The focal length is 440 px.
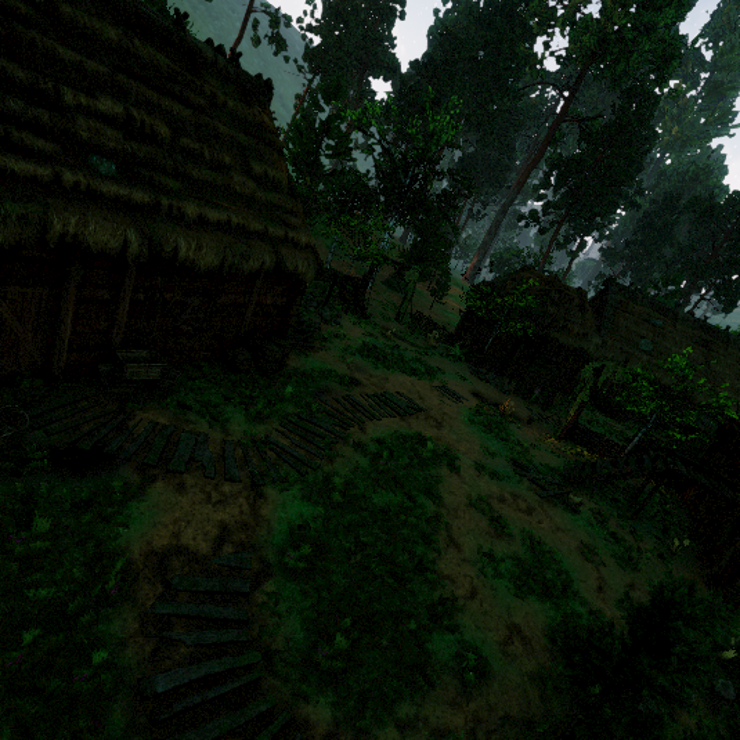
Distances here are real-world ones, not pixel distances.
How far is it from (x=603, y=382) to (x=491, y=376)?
442 inches

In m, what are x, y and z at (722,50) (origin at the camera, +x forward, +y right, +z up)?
(76.79, 59.77, 53.78)

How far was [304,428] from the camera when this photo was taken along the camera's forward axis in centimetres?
1173

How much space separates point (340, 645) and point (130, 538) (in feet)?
11.9

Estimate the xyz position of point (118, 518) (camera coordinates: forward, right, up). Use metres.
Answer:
(6.96, -3.98, -2.36)

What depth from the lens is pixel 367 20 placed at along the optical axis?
59.7 m

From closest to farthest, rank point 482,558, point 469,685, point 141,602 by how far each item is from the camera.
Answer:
point 141,602 < point 469,685 < point 482,558

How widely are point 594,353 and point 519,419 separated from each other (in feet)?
38.4

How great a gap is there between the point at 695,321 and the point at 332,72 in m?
51.0

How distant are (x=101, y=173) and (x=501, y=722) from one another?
12.1 m

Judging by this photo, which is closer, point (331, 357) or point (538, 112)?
point (331, 357)

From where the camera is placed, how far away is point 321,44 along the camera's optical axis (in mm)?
55098

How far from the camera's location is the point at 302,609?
723 centimetres

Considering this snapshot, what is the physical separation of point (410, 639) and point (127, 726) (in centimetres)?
438

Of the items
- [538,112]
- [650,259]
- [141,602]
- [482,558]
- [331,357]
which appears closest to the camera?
[141,602]

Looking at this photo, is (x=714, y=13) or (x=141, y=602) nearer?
(x=141, y=602)

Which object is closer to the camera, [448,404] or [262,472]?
[262,472]

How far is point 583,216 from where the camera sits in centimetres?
6090

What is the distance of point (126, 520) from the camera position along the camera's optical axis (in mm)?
6969

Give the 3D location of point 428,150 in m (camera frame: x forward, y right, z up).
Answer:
(32.35, 4.17, 15.55)

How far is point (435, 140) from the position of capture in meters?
31.6

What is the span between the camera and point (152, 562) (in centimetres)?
671

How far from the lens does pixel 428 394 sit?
58.1ft
